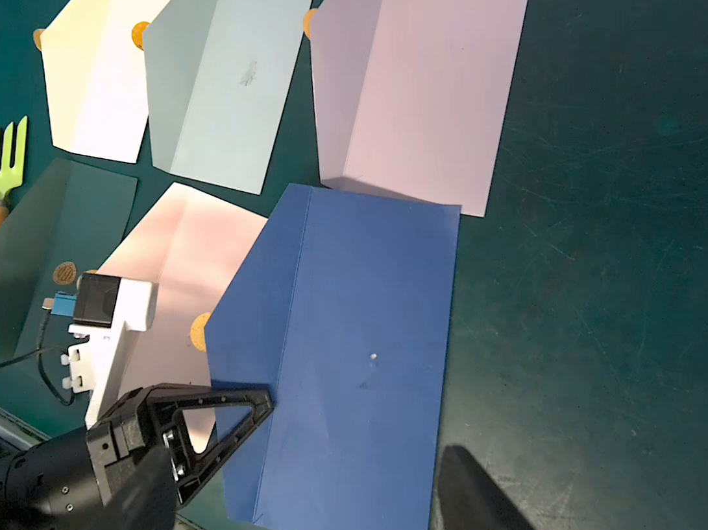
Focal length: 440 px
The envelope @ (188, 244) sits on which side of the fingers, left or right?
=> left
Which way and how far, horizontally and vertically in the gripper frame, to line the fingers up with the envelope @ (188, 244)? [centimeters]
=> left by 10.8 cm / down by 10.9 cm
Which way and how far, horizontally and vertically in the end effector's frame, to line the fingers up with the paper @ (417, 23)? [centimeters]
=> right by 9.2 cm / up by 6.9 cm
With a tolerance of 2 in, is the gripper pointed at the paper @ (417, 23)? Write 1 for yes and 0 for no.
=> 0
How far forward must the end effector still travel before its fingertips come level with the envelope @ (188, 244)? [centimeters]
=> 30.2 cm
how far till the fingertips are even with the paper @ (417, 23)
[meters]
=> 0.324 m
